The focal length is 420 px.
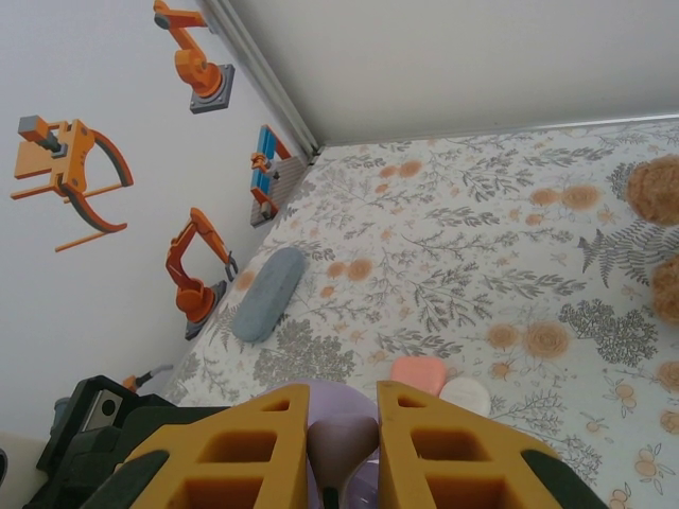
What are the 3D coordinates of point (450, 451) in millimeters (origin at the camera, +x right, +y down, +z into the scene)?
(19, 35, 73)

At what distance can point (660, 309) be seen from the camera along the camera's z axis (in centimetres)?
34.8

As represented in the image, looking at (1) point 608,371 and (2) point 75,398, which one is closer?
(2) point 75,398

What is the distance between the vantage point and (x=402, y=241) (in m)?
0.59

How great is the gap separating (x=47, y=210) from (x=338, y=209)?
0.42m

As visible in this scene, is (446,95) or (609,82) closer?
(609,82)

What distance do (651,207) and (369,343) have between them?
0.32m

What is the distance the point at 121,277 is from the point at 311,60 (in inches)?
19.85

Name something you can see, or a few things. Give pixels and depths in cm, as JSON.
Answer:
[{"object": "coral case", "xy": [419, 371], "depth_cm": 43.8}, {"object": "white case", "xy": [465, 395], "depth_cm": 40.2}]

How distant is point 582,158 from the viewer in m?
0.54

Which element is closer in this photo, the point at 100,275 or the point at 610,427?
the point at 610,427

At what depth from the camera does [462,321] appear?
473 millimetres

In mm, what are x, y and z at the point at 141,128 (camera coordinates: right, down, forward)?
(-309, -194, 645)

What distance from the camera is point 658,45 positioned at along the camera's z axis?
1.651ft

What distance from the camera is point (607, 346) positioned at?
38.7cm

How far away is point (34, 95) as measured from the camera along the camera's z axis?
0.53 meters

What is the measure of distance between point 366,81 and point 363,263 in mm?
357

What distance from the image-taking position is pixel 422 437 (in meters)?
0.07
